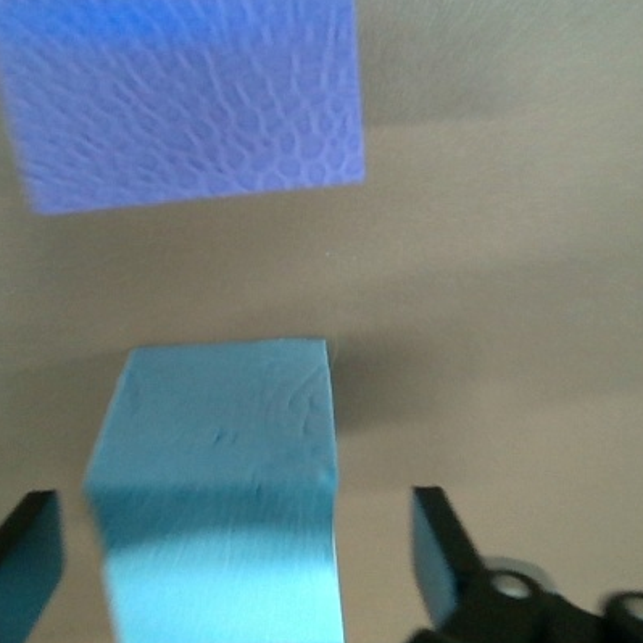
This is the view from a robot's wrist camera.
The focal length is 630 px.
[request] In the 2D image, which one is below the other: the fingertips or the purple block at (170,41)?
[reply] The fingertips appear below the purple block at (170,41) in the 2D image.
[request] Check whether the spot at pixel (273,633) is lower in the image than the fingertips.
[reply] Yes.
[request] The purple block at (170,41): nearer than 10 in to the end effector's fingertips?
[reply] Yes.
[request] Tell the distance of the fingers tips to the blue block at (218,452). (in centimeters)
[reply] Distance is 2.7 cm.
